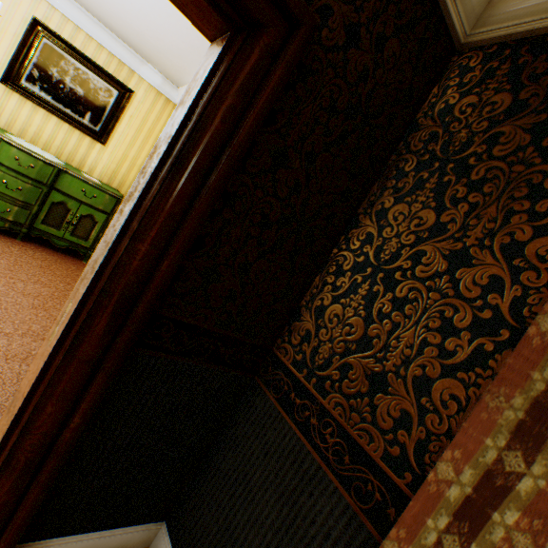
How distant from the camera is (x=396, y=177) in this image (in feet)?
4.73

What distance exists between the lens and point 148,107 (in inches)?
196

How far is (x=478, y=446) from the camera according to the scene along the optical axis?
827 millimetres

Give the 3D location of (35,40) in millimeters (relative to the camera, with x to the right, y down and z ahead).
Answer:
(-3253, -3192, 3963)

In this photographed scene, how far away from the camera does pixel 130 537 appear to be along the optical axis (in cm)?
156

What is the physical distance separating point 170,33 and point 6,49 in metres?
2.48

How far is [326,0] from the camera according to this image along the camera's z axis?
105 centimetres

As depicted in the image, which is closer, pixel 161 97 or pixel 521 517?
pixel 521 517

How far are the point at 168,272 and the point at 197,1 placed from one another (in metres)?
0.85

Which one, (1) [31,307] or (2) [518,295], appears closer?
(2) [518,295]

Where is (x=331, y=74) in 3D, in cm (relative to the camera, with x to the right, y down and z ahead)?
(22, -77, 117)

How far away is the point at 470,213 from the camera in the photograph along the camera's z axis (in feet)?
3.78

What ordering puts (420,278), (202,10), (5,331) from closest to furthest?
(202,10) < (420,278) < (5,331)

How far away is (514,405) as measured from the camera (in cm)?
81

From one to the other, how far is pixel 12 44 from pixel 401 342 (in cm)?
586

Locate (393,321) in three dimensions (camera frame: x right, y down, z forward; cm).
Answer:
(46, 18, 121)

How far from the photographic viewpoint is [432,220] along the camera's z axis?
1.25 m

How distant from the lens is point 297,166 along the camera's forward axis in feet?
4.09

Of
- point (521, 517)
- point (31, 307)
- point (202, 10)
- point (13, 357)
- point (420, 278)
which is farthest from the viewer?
point (31, 307)

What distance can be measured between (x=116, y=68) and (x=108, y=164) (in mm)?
1451

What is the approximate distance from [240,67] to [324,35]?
0.38 m

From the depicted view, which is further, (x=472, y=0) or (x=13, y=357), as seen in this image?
(x=13, y=357)

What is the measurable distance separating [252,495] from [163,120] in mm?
5598
